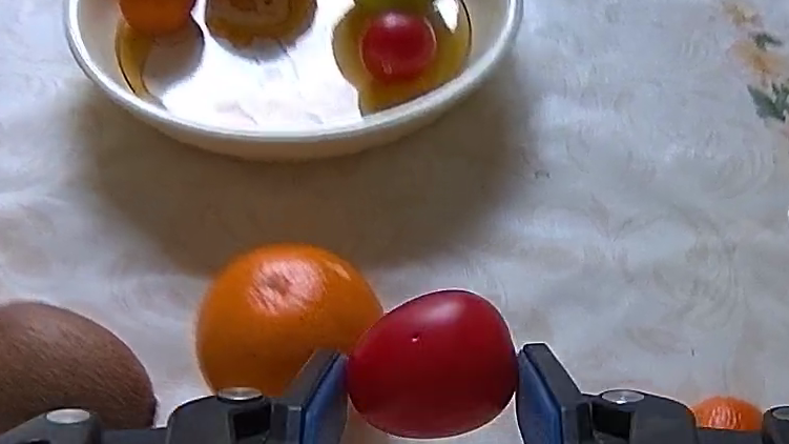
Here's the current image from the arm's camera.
If the robot picked up the kiwi, it would carry it to the red tomato at (395,48) by moving it to the right in the frame.
Pushing the red tomato at (395,48) to the kiwi moves it, in depth from the camera, closer
Toward the red tomato at (395,48), the kiwi must move in the image in this vertical direction: up.
